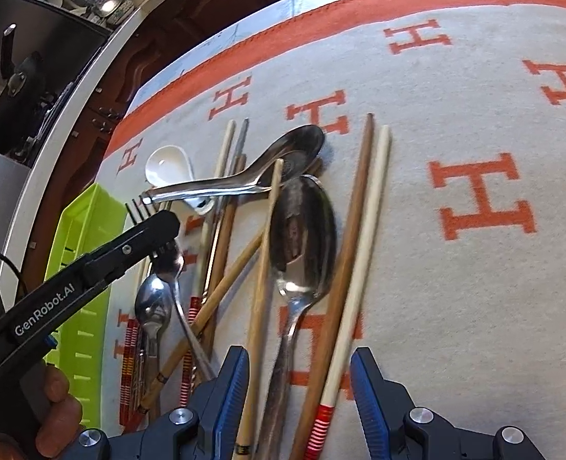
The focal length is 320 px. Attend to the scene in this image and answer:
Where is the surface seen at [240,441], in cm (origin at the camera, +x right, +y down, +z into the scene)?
(-2.4, 11.1, 13.9)

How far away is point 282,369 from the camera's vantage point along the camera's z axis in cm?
14.6

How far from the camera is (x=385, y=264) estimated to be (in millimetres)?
144

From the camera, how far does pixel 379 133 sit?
176mm

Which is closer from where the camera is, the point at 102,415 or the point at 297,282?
the point at 297,282

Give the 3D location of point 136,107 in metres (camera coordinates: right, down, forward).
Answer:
(-0.246, -0.216, 0.467)

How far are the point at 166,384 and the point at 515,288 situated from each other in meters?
0.215

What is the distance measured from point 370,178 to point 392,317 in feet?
0.250

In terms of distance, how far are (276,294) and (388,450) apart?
112 mm

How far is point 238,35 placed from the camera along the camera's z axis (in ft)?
1.202

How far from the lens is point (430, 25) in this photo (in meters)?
0.193

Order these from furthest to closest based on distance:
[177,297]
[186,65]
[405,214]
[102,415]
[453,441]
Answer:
[186,65], [102,415], [177,297], [405,214], [453,441]

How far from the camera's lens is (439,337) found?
11.6cm

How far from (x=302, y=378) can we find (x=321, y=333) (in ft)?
0.082

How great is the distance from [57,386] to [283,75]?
0.281m

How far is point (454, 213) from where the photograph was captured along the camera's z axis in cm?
13.4

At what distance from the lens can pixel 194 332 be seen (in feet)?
0.586

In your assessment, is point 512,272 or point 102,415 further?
point 102,415

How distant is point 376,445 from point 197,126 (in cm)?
30.0

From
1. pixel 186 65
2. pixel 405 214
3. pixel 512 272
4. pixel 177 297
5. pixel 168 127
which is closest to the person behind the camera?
pixel 512 272

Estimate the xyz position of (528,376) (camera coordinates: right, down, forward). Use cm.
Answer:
(10.0, 5.5, 8.8)

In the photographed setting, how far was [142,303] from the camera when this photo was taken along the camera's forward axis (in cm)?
21.4

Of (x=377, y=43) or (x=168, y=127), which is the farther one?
(x=168, y=127)
